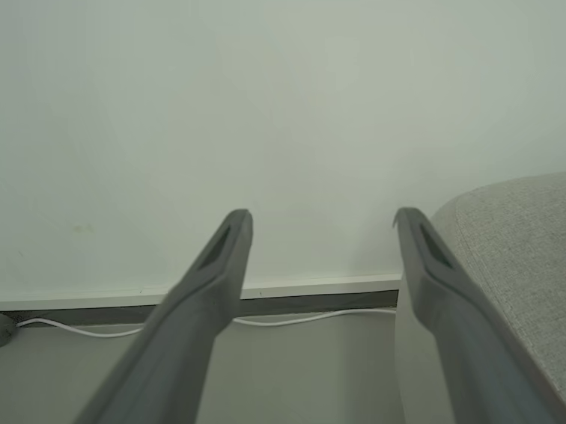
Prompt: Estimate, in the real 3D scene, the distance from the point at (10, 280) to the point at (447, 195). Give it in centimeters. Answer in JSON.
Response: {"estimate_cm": 67}

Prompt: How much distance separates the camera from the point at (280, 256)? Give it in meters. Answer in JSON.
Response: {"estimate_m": 0.56}

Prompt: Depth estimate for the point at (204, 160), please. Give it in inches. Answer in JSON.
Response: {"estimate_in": 19}

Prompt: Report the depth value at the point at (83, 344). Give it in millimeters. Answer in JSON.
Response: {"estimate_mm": 610}

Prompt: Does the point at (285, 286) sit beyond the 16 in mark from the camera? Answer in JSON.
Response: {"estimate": true}

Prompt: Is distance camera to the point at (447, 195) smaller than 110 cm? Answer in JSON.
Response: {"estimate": true}

